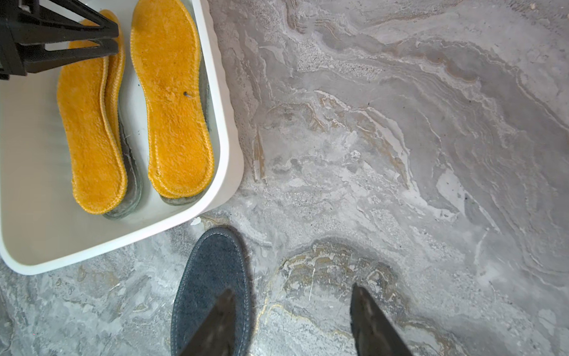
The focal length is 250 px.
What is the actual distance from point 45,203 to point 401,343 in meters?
0.354

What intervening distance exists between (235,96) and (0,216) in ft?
0.801

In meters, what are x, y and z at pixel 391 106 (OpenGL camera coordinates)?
(0.107, 0.067, -0.242)

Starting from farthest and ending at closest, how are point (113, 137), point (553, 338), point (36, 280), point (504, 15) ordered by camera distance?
1. point (36, 280)
2. point (113, 137)
3. point (504, 15)
4. point (553, 338)

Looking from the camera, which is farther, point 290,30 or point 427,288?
point 290,30

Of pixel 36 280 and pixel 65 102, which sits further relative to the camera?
pixel 36 280

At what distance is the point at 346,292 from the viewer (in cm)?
23.6

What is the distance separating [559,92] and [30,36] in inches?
17.69

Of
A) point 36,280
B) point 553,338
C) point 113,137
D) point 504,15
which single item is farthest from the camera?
point 36,280

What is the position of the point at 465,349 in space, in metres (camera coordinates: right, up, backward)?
(0.148, -0.129, -0.208)

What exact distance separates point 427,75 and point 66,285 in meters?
0.456

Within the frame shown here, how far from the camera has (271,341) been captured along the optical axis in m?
0.249

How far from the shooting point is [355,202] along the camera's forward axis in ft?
0.794

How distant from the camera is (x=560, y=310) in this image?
19.4cm

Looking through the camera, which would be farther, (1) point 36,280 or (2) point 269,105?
(1) point 36,280

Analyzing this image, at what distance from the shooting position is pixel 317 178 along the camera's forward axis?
254 millimetres

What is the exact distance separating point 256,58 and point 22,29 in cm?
19.4

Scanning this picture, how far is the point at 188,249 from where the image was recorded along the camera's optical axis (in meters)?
0.283

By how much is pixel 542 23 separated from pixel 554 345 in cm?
25.5

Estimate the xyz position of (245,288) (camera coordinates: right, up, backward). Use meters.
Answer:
(-0.037, -0.099, -0.255)

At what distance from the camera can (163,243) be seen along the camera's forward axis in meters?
0.292

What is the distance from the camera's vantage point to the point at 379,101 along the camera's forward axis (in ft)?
0.804

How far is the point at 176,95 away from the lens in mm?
263
